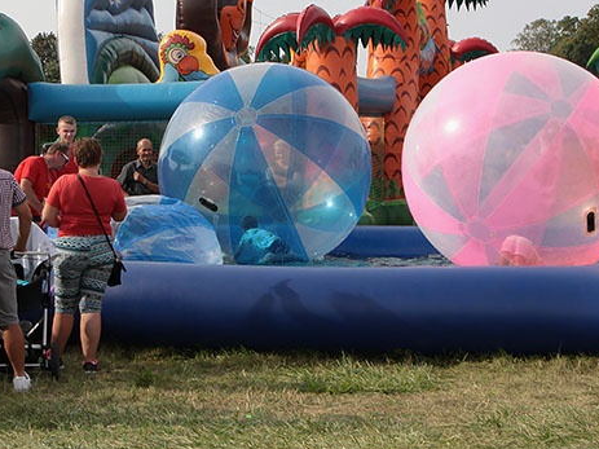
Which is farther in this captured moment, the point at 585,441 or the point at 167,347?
the point at 167,347

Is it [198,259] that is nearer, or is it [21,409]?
[21,409]

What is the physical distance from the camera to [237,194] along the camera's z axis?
8.44m

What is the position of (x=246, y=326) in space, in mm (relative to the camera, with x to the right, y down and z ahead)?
(-324, 621, 7064)

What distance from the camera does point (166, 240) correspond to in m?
7.97

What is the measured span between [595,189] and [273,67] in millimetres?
2614

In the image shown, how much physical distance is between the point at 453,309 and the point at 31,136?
6802 millimetres

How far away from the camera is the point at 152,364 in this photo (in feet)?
22.9

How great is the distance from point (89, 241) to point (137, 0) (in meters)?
13.3

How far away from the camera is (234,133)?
840 centimetres

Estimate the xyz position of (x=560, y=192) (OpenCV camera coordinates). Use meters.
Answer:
(1.62, -0.20, 7.33)

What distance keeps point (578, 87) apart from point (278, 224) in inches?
92.2

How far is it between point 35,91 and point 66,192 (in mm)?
5888

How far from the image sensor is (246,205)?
27.8 feet

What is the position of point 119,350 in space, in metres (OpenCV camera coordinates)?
(-1.14, 0.80, 7.33)

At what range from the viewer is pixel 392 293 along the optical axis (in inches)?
274

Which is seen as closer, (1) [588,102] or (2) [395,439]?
(2) [395,439]

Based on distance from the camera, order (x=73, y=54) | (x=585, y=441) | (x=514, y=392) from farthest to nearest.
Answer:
(x=73, y=54)
(x=514, y=392)
(x=585, y=441)

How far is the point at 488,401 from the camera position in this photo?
5.94 m

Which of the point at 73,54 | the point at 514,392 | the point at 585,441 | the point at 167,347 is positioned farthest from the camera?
the point at 73,54

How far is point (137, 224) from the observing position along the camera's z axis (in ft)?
26.2

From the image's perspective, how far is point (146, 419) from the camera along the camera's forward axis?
5.52 m

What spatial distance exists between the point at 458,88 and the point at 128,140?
6.43m
